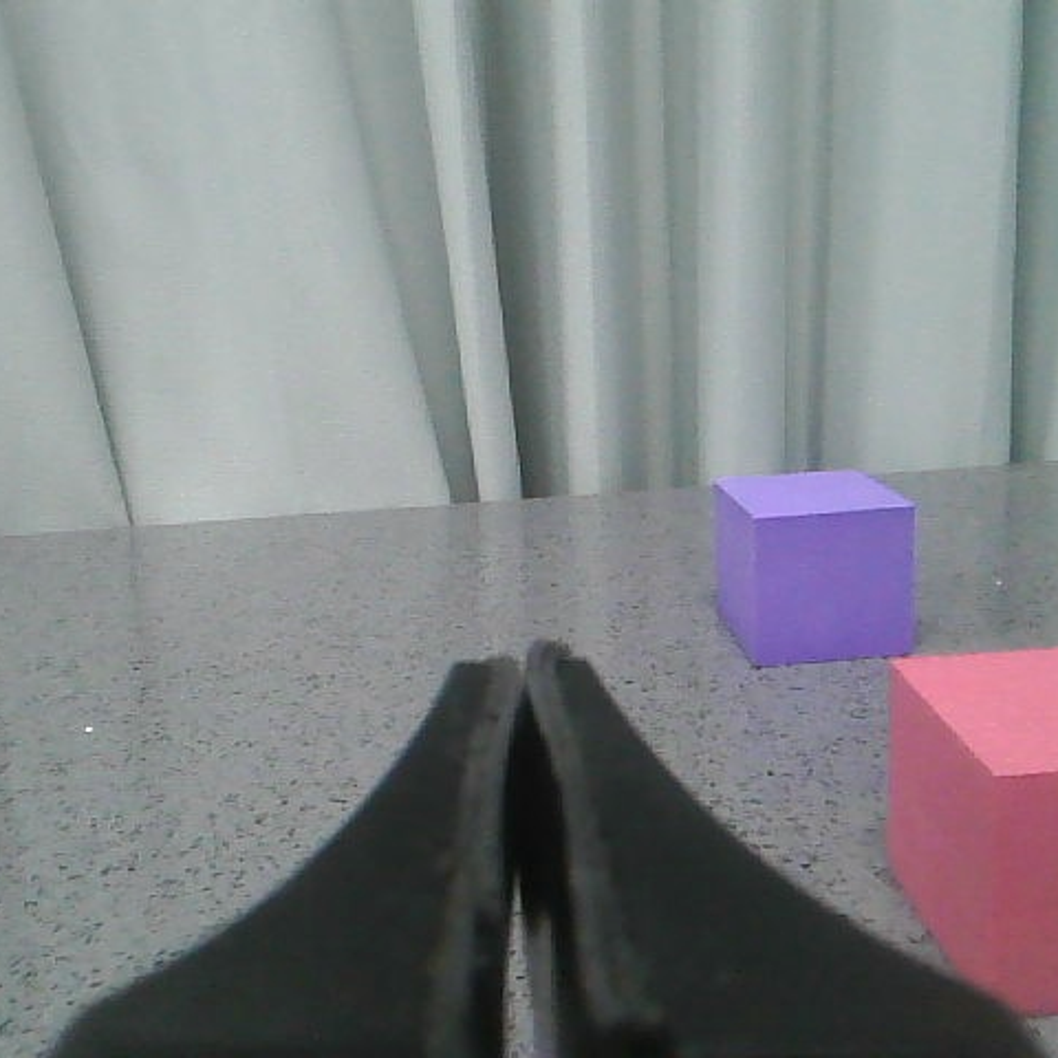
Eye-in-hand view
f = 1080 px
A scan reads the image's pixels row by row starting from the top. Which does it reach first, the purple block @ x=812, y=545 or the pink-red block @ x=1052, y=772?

the purple block

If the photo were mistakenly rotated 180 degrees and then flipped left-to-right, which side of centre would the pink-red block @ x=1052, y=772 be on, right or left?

right

